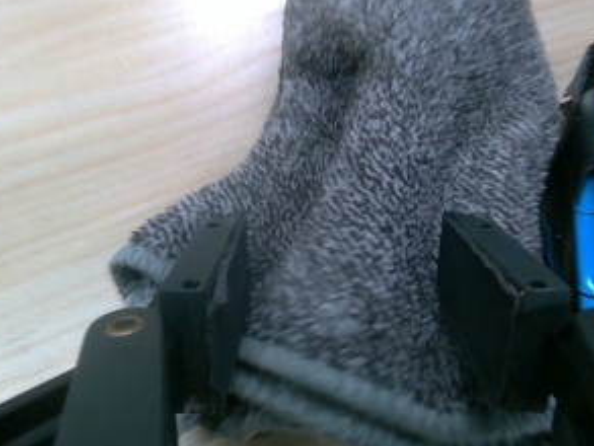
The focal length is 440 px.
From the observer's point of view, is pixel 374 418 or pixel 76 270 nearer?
pixel 374 418

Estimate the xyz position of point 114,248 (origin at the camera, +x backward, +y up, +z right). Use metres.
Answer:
(-0.129, -0.007, -0.053)

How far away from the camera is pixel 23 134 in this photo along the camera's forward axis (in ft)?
0.469

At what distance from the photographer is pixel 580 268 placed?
0.354 feet

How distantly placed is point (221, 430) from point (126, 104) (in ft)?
0.364

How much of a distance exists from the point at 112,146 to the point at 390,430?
11.7 cm

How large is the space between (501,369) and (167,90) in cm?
13.5

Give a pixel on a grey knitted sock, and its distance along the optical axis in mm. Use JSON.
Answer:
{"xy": [400, 159], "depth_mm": 97}

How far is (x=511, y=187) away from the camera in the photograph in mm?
105

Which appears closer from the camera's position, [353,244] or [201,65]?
[353,244]

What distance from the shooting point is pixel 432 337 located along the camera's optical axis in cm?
8.9

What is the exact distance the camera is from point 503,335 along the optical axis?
7.0 centimetres

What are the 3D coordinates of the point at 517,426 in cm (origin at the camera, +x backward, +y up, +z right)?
(-8.3, -3.9, 4.2)

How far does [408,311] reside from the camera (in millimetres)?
89

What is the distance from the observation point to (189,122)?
149 millimetres

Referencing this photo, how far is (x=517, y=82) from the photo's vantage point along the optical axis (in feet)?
0.406

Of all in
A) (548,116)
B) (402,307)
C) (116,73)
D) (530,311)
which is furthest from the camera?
(116,73)

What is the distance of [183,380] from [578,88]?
0.131 metres
